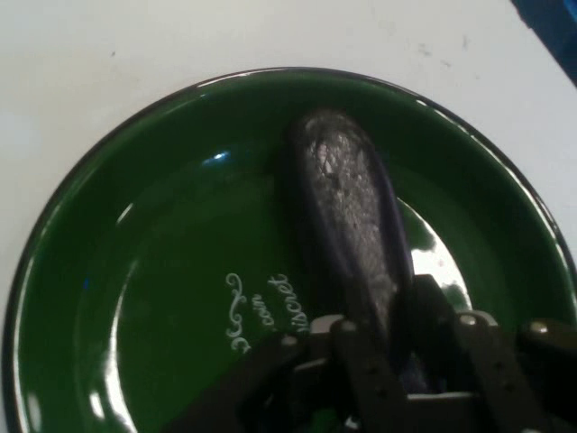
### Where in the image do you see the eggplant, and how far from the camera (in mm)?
x=348, y=216, 196 mm

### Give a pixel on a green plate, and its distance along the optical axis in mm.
x=161, y=271, 233 mm

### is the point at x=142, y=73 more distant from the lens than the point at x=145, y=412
Yes

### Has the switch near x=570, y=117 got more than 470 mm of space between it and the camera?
Not in frame

